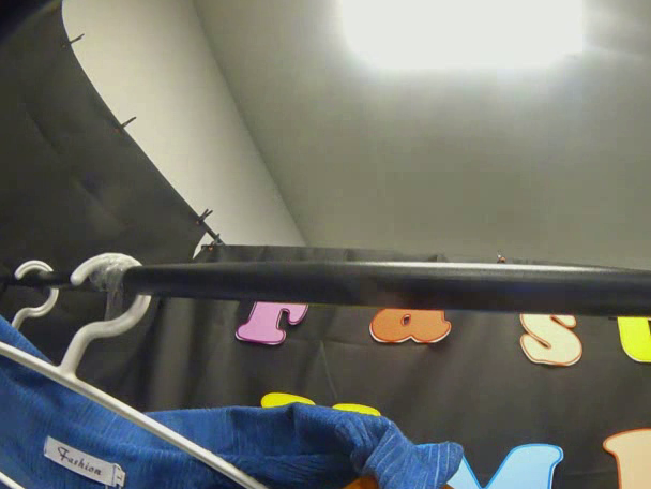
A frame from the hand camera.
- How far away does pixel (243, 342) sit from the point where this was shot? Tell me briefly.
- Pixel (243, 342) appears at a camera distance of 96.4 centimeters.
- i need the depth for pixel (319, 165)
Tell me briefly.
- The camera sees pixel (319, 165) at a depth of 238.0 centimeters.
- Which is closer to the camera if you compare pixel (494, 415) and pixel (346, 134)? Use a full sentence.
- In this photo, of pixel (494, 415) and pixel (346, 134), the one closer to the camera is pixel (494, 415).
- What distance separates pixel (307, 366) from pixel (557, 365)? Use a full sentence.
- Measured point to point, pixel (307, 366) and pixel (557, 365) are 63.9 centimeters apart.
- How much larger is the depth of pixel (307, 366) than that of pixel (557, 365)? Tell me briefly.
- The extra depth of pixel (307, 366) over pixel (557, 365) is 21.4 centimeters.
